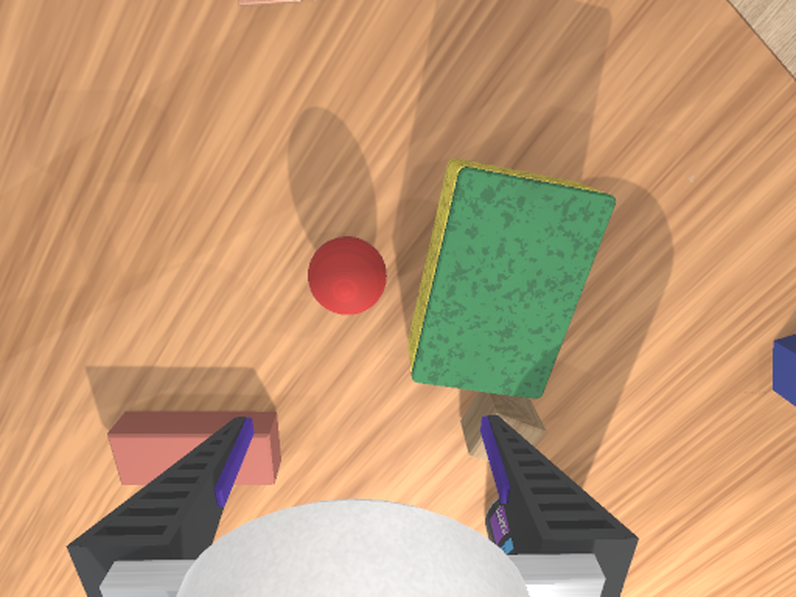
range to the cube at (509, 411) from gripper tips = 145 millimetres
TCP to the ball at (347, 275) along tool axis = 85 millimetres
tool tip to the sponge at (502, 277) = 105 millimetres
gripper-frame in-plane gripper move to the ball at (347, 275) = Left: 12 millimetres / up: 16 millimetres
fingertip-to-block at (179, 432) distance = 177 millimetres
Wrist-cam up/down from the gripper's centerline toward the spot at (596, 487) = Down
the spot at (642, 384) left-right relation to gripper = Right
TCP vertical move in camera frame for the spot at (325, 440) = Down
